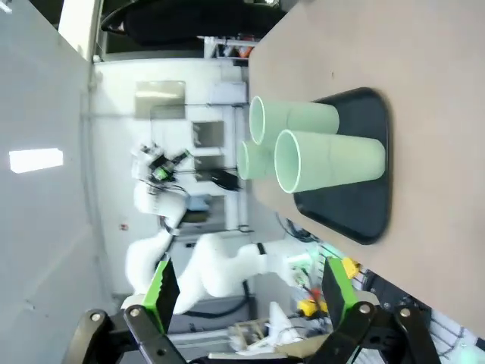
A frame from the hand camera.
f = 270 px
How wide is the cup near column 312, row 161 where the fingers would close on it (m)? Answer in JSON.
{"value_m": 0.070}
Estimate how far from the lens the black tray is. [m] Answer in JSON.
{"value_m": 0.478}
